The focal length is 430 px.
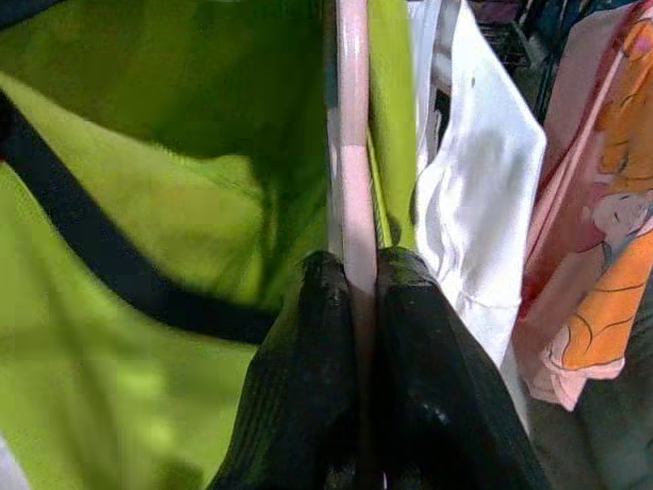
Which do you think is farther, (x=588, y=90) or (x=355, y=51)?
(x=588, y=90)

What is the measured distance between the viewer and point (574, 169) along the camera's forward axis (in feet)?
1.762

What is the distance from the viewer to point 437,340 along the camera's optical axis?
6.3 centimetres

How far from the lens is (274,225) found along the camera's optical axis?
16.2cm

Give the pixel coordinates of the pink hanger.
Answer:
(354,145)

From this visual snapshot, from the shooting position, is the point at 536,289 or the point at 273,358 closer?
the point at 273,358

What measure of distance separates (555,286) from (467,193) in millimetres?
167

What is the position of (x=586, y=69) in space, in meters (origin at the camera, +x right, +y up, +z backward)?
(0.316, 0.213, -0.521)

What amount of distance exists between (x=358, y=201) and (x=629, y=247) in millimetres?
480

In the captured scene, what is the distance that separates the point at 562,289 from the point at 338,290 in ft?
1.811

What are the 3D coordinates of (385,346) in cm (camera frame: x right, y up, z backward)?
(0.9, -1.6, -6.7)

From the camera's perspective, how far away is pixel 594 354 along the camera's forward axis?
509mm

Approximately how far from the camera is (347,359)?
6.2cm

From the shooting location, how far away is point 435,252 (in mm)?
576

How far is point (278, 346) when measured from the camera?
0.213 feet

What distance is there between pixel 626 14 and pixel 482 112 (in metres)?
0.191

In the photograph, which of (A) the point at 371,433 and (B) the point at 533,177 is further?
(B) the point at 533,177

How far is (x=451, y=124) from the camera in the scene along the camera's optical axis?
0.508m
